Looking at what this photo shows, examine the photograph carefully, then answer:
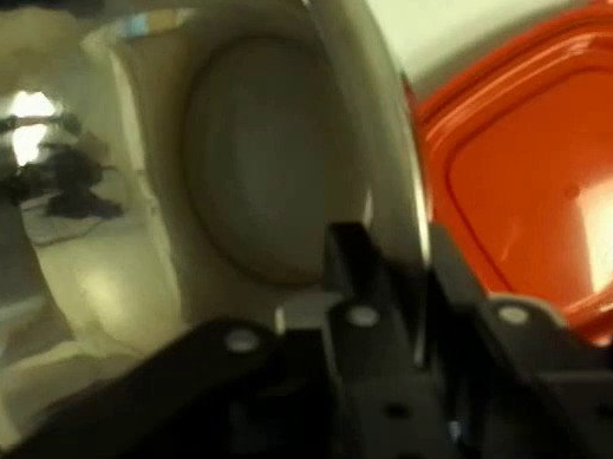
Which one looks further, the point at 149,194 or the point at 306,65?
the point at 149,194

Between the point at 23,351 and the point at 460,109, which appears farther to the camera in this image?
the point at 460,109

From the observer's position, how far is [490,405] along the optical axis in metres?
0.124

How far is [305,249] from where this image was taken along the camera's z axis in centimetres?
22.8

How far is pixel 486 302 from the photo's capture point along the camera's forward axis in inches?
5.35

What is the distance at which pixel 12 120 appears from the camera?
25.1cm

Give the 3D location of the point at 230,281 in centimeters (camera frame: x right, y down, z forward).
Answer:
(-2.2, 1.5, 24.9)

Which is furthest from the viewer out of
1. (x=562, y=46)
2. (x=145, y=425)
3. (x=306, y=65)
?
(x=562, y=46)

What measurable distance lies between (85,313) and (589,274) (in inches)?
11.59

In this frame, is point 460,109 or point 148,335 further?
point 460,109

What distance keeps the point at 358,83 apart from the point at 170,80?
10.7cm

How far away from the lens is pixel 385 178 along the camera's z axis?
14.9 centimetres

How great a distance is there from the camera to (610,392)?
0.105 m

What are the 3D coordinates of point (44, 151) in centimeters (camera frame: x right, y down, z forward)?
(-7.9, -2.3, 25.4)

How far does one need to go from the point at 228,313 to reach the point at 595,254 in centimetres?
27.2

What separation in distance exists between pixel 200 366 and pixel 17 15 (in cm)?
15.9

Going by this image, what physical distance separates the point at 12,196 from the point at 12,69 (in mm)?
39

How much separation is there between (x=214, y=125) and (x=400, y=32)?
0.766 feet

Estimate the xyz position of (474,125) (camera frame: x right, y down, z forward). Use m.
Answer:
(0.084, -0.053, 0.447)

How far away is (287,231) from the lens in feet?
0.761

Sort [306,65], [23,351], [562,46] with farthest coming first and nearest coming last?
[562,46] > [23,351] > [306,65]

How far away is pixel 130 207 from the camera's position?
255 mm

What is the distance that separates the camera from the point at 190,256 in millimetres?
254
